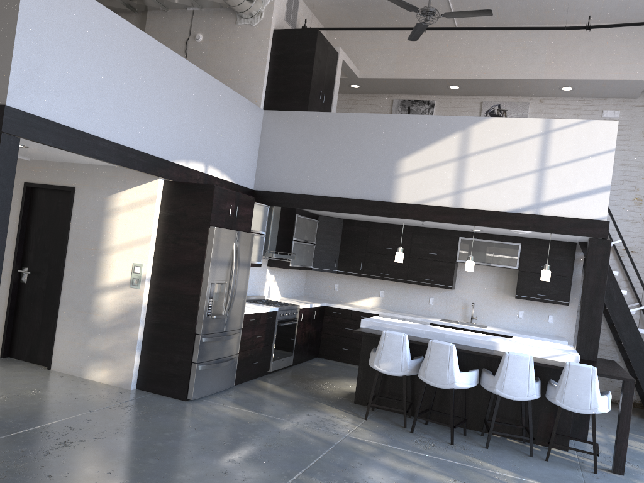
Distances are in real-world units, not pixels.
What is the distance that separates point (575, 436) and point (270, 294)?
4517mm

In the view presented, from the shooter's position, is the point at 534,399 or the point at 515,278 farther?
the point at 515,278

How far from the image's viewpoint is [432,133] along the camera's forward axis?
6.79m

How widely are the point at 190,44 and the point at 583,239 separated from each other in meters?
6.11

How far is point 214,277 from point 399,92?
18.2 ft

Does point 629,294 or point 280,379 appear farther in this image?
point 629,294

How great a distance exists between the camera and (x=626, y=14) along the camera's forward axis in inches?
300

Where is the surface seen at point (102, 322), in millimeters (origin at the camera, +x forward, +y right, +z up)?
(5891, -2315, -763)

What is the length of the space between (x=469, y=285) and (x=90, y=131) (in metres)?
6.09

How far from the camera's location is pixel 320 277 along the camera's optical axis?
9.68 metres

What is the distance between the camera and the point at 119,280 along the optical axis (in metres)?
5.85

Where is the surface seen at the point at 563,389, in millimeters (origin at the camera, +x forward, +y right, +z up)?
(5120, 2214, -1281)

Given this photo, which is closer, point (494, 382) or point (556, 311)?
point (494, 382)

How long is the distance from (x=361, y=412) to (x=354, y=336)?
2.75m

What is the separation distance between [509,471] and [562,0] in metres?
6.11

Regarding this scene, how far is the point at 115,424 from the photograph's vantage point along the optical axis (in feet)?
15.2

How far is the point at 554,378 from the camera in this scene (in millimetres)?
5632

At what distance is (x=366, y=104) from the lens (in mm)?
9984

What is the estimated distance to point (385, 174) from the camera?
22.9 ft

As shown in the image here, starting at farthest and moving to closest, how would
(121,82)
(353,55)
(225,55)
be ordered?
(353,55) > (225,55) > (121,82)

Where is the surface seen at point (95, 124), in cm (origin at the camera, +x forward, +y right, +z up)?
(484, -196, 109)

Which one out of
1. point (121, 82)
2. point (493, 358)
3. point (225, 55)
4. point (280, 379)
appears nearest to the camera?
point (121, 82)

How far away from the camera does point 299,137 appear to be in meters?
7.42
